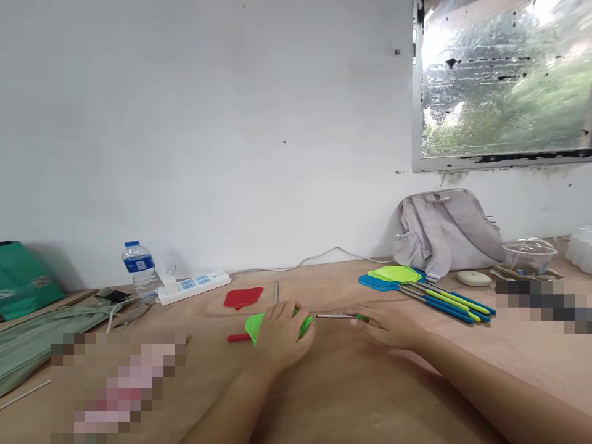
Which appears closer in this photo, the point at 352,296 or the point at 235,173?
the point at 352,296

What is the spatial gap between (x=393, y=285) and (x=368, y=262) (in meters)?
0.199

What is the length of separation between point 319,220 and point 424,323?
0.483 metres

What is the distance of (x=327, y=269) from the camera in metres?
0.712

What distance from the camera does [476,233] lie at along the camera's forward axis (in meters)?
0.609

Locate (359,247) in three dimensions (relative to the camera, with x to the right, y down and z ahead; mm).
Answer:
(251, 131, 756)

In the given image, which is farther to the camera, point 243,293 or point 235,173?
point 235,173

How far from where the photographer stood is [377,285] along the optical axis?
55.6 cm

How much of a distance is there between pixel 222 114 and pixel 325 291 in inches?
30.70

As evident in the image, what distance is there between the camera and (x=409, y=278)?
0.555 meters

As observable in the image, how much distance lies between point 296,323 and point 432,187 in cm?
79.5

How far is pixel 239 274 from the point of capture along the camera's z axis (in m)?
0.749

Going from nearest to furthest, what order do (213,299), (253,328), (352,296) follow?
(253,328), (352,296), (213,299)

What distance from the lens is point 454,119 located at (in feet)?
20.718

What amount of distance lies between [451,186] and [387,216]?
0.316 metres

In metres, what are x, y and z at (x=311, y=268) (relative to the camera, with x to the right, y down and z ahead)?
(0.059, 0.231, 0.728)

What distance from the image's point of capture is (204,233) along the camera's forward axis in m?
0.737

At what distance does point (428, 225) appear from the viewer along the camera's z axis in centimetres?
63.4

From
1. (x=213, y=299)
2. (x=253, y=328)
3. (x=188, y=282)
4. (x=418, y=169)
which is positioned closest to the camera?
(x=253, y=328)

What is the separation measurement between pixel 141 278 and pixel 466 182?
4.169 feet

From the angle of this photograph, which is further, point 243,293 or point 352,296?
point 243,293

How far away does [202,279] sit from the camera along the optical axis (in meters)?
0.686

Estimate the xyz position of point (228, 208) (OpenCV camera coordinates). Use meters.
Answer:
(-0.235, -0.060, 0.711)
